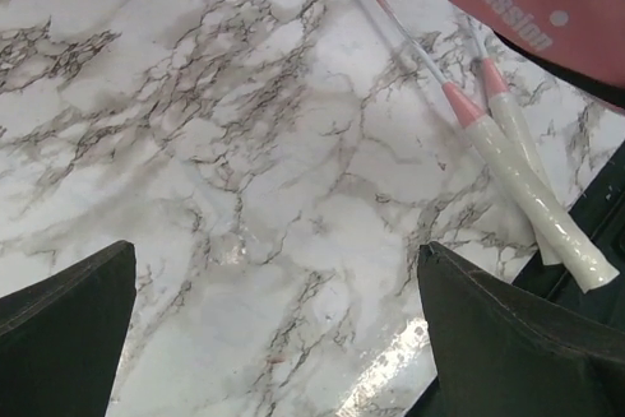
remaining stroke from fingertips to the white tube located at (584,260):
4.7 in
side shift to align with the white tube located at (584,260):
right: 8.9 in
